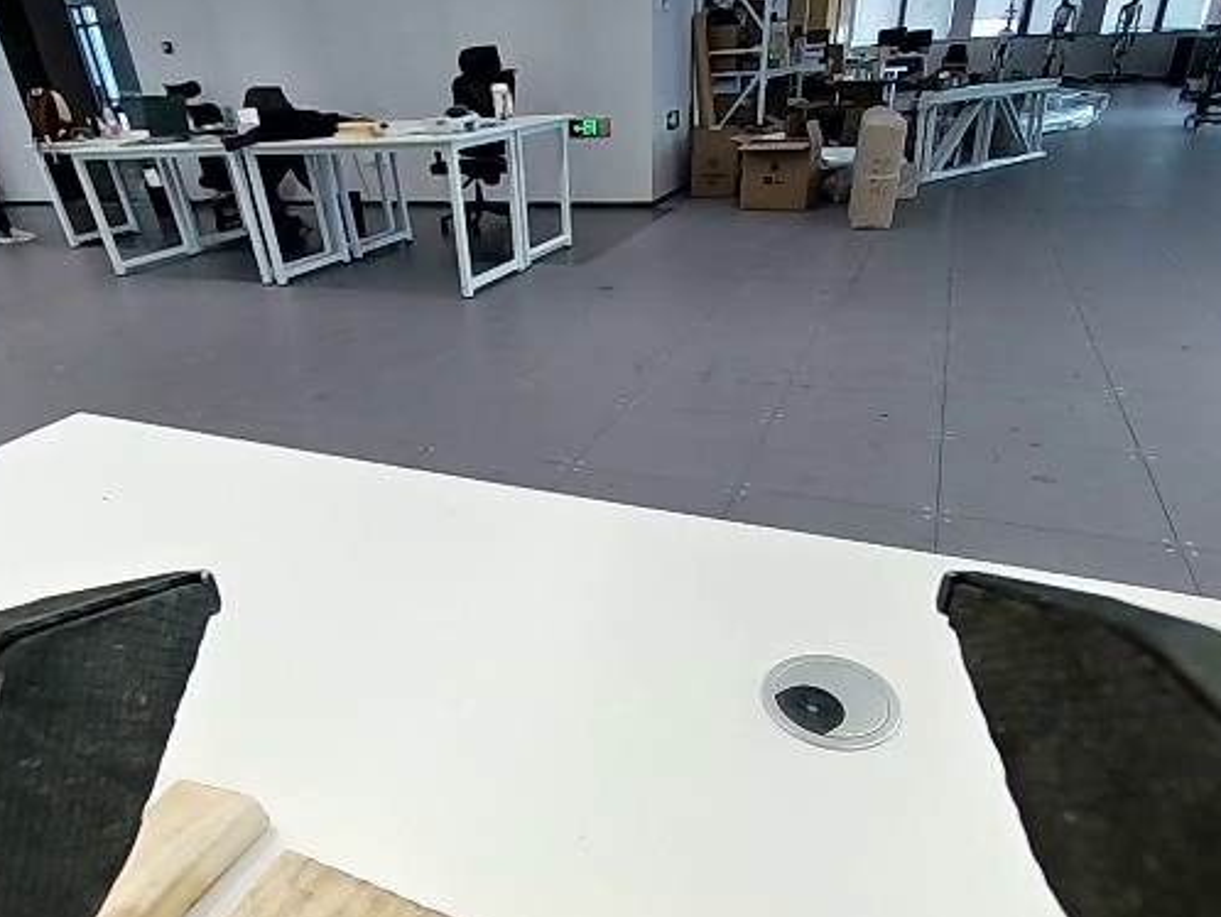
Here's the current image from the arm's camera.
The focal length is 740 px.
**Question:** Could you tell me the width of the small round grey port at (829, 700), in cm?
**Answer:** 6 cm.

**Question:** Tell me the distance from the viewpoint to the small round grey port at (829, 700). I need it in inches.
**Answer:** 13 in.

